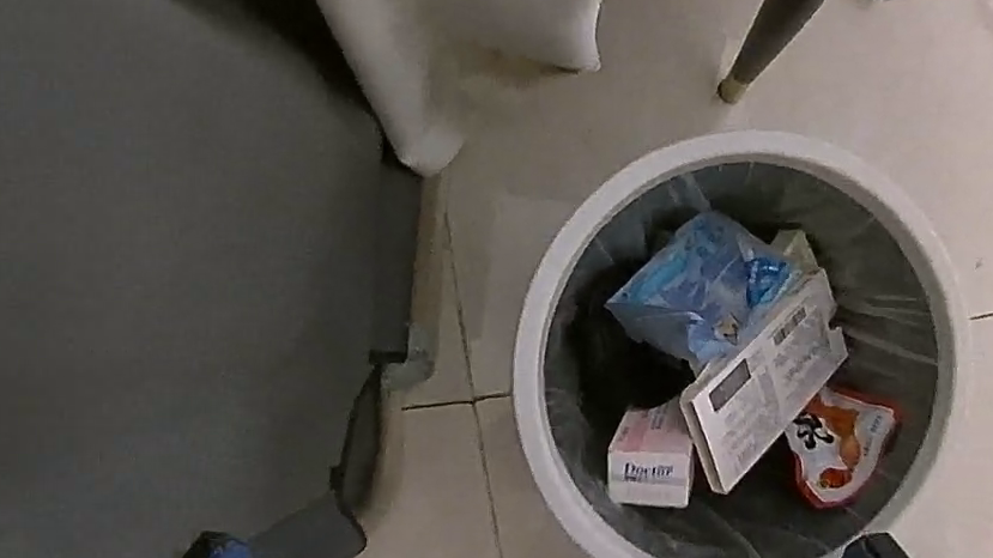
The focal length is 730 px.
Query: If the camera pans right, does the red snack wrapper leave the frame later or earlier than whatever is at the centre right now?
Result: Later
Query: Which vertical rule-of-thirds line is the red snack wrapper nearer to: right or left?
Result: Right
